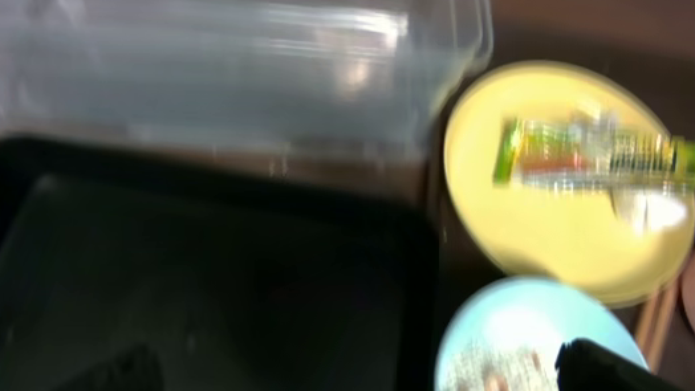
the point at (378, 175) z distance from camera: 30.9cm.
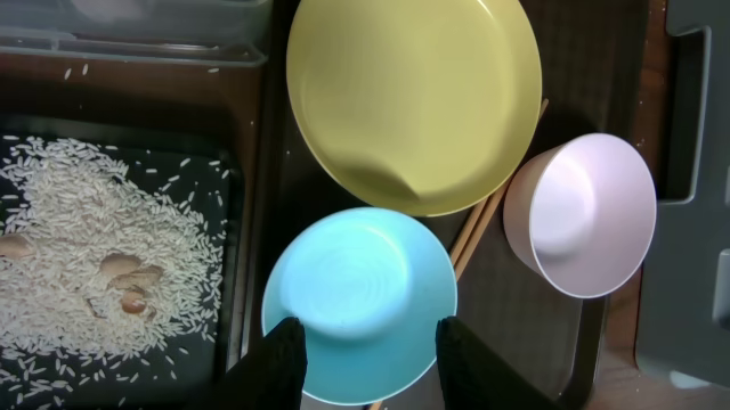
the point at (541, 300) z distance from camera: 31.4cm.
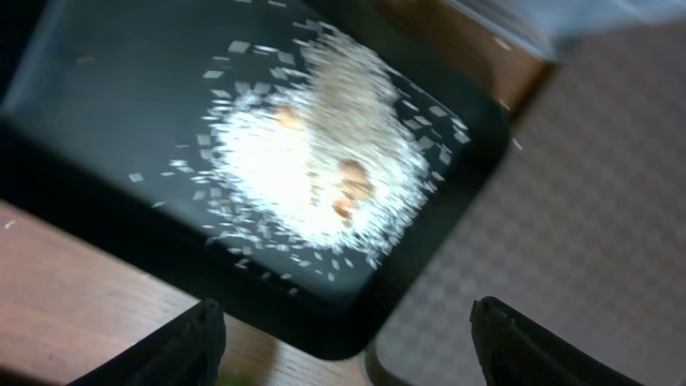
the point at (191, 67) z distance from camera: 20.6cm.
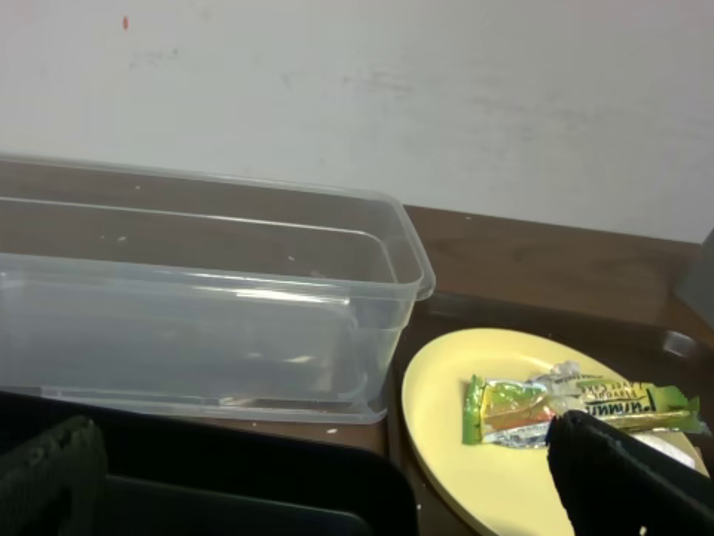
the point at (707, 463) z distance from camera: 33.6cm.
